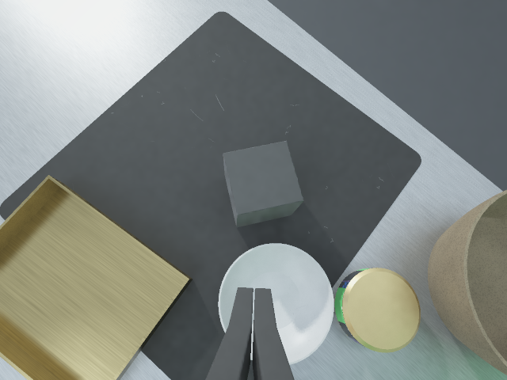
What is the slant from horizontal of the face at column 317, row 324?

47°

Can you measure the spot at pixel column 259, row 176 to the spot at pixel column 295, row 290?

0.14 meters

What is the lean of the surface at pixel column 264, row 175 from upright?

90°

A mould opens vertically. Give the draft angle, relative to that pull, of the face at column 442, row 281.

13°

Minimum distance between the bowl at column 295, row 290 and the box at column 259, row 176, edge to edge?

0.03 meters

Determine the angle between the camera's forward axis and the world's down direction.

16°

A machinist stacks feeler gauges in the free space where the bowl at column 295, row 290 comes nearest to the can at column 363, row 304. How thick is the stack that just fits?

0.01 meters

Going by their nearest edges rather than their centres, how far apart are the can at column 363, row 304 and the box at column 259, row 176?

0.10 meters

